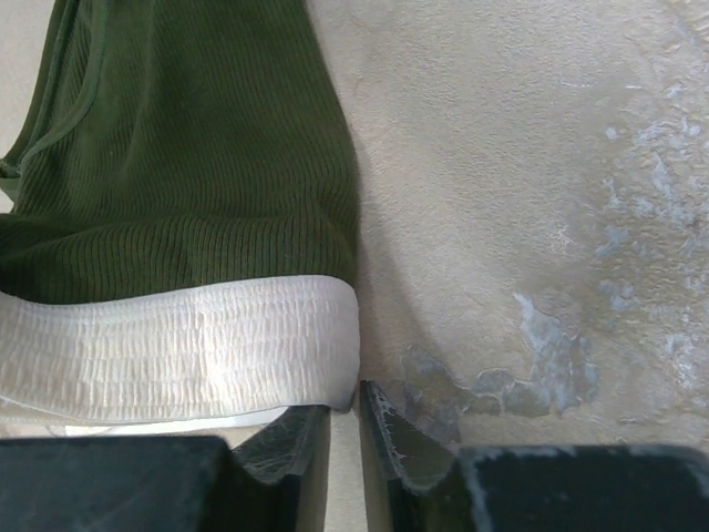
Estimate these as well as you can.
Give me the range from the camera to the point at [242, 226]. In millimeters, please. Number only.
135

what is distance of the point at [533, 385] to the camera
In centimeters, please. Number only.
13.3

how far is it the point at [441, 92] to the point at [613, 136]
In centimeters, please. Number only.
5.0

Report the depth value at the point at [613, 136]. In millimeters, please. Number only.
126

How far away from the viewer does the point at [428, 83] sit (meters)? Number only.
0.149

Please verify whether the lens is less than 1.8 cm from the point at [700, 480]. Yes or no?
No.

